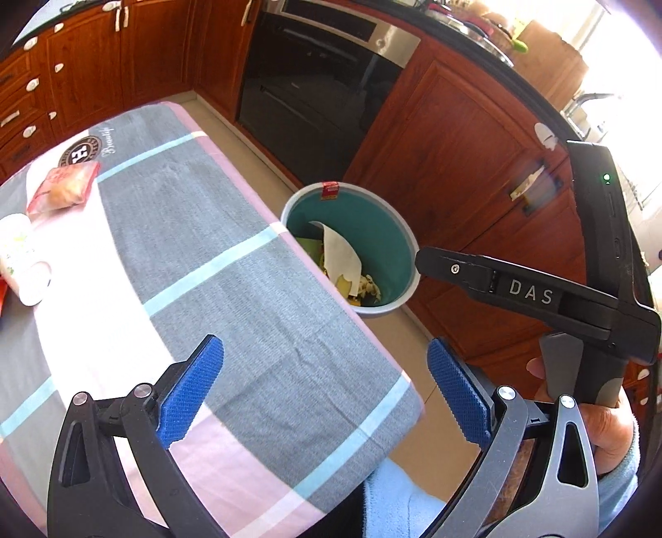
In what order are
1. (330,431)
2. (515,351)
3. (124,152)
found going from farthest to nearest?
(515,351) > (124,152) > (330,431)

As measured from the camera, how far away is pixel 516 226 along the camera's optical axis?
41.7 centimetres

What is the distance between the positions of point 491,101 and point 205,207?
515 mm

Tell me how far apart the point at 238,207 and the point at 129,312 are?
0.527ft

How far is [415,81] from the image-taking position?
40.3 centimetres

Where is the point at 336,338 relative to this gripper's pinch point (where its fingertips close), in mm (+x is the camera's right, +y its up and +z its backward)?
(12, -31, -103)

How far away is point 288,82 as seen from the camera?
63.2 cm

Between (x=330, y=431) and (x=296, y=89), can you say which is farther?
(x=296, y=89)

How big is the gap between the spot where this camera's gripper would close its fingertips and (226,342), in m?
0.112

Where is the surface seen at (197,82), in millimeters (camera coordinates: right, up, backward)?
(-676, 999, -964)

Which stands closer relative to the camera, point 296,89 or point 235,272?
point 235,272

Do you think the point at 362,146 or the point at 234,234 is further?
the point at 362,146

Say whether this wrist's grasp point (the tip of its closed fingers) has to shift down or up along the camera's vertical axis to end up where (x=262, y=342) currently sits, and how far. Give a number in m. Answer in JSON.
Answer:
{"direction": "down", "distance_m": 0.029}

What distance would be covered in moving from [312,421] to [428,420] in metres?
0.750

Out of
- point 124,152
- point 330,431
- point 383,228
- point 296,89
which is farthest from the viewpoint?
point 296,89

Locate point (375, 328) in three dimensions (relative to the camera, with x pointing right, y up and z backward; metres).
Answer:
(0.170, -0.195, -0.806)

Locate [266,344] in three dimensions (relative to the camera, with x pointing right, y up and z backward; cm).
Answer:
(-5.0, -6.5, -21.1)

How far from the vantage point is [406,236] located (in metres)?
0.423

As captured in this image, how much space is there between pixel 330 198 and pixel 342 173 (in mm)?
314

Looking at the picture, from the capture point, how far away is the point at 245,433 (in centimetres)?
16.8

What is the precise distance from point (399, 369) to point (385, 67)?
589mm

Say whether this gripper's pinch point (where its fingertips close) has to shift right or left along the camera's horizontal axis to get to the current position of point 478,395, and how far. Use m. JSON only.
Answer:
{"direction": "right", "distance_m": 0.051}

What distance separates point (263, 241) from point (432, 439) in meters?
0.872

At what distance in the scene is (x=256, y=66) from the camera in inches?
26.34

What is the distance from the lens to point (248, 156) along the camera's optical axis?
0.978 metres

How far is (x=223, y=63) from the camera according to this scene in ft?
2.489

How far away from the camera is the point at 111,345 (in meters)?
0.158
